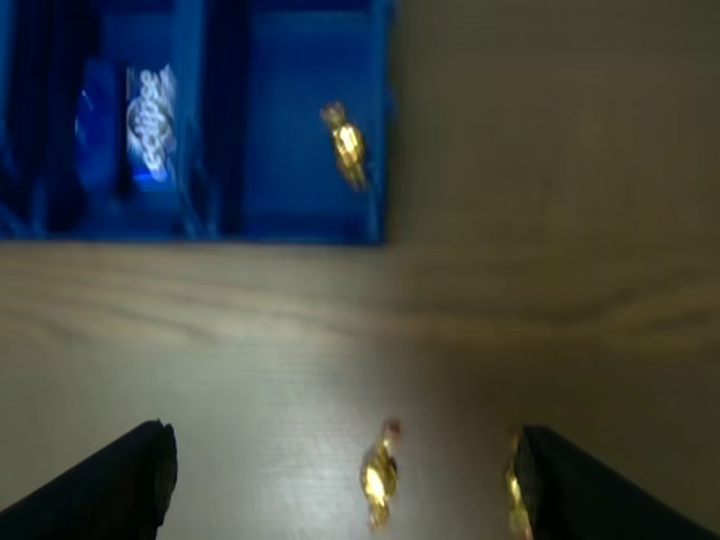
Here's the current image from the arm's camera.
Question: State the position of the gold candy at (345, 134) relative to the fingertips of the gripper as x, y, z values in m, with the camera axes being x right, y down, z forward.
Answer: (-0.004, -0.117, 0.204)

